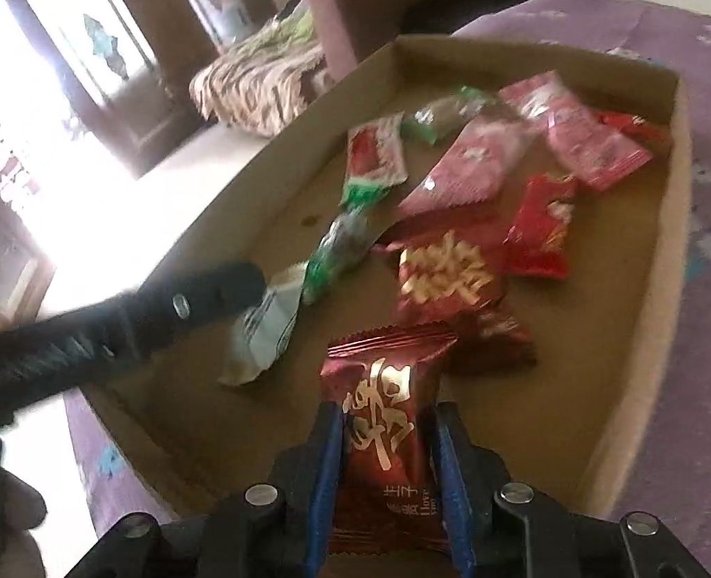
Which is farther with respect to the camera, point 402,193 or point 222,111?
point 222,111

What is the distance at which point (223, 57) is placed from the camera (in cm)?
219.3

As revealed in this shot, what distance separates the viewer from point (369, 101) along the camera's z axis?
270 millimetres

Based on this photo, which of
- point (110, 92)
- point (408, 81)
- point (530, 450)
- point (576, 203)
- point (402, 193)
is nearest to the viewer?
point (530, 450)

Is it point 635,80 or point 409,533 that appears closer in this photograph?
point 409,533

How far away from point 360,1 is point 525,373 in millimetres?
1284

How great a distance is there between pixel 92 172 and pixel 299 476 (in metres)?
3.19

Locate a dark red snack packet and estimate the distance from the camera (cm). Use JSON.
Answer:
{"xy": [383, 429], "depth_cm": 11.0}

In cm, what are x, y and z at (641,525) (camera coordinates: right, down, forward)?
(5.3, 4.5, 5.7)

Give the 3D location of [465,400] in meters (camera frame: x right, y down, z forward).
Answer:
(0.038, 0.039, 0.141)

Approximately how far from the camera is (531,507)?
6.8cm

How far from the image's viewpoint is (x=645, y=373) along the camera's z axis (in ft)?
0.33

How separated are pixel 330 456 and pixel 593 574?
63 mm

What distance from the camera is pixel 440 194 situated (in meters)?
0.18

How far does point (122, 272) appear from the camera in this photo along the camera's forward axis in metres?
1.87

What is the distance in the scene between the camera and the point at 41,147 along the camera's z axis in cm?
237.1

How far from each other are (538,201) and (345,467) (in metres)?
0.13

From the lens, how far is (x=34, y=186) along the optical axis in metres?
2.40
